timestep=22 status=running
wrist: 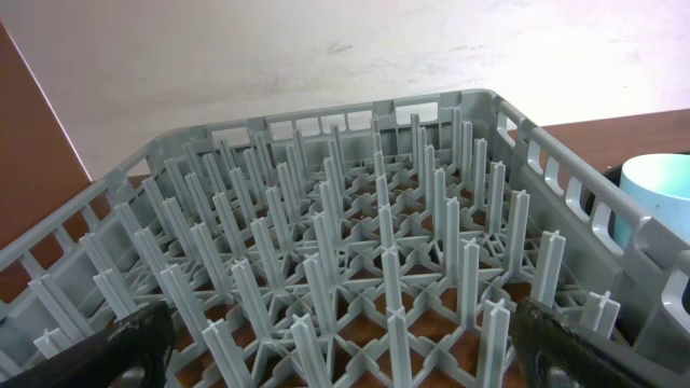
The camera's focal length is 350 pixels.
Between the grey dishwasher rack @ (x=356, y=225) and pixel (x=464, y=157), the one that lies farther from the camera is pixel (x=464, y=157).
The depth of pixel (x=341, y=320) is 28.7 centimetres.
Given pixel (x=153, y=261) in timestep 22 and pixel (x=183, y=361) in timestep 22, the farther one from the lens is pixel (x=153, y=261) in timestep 22.
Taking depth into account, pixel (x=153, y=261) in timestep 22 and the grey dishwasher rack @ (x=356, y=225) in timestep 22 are 21.1 centimetres apart.
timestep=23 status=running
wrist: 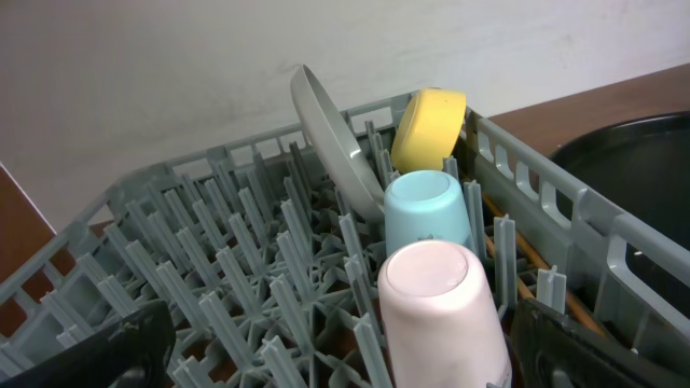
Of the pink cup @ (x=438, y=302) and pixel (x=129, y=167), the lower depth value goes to the pink cup @ (x=438, y=302).
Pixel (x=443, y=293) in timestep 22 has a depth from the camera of 30.4 centimetres.
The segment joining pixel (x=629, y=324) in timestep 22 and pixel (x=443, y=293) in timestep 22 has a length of 12.9 centimetres.
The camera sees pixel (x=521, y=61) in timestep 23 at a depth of 57.7 centimetres.
